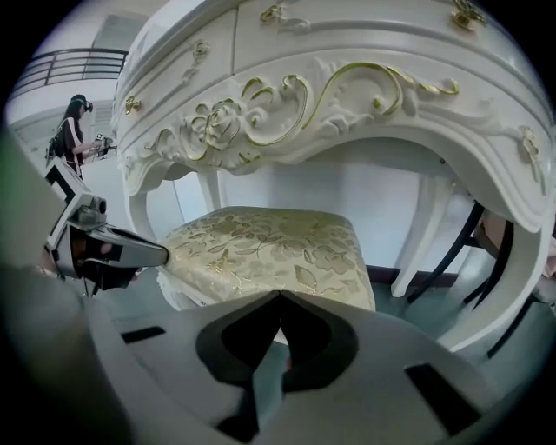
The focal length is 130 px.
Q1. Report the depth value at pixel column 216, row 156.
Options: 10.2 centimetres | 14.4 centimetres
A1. 10.2 centimetres

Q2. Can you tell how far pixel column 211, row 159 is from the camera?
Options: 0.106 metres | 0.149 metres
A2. 0.106 metres

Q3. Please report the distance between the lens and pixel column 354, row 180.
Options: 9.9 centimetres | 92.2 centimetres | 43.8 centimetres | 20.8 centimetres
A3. 43.8 centimetres

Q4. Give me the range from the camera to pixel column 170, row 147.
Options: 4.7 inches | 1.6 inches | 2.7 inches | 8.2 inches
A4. 4.7 inches

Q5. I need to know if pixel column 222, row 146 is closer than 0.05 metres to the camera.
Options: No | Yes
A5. No

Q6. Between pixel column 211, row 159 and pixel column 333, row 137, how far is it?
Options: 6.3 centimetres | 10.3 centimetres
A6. 10.3 centimetres

